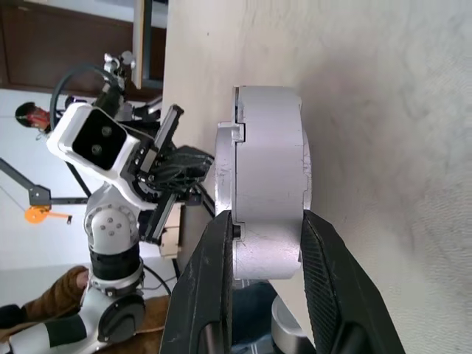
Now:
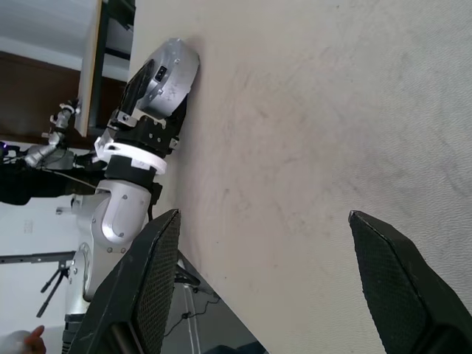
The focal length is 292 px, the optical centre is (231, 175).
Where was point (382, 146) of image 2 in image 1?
[359, 74]
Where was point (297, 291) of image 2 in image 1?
hidden
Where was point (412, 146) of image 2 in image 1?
[384, 71]
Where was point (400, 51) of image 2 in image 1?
out of view
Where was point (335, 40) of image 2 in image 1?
out of view
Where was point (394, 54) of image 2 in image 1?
out of view
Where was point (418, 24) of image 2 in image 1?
out of view
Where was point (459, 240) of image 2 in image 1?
[410, 166]
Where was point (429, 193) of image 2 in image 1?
[392, 120]
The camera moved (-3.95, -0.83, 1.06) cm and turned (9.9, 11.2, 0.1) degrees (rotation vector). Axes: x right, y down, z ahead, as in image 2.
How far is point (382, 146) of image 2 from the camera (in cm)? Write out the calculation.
Match in image 1: (359, 74)
Lens distortion: small
Without the rotation = (359, 74) rotated by (-9.9, -11.2, -0.1) degrees = (292, 132)
Disparity in x = 292 - 382 = -90 px
Pixels from centre = 292 - 231 = 61 px
Depth = (focal length * move right - pixels from centre * move ahead) / disparity = (292 * (-3.95) - 61 * 1.06) / (-90) = (-1153.4 - 64.66) / (-90) = -1218.06 / (-90) = 13.5 cm
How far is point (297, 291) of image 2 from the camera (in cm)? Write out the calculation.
Match in image 1: hidden, so can't triangulate
Depth: about 17.2 cm
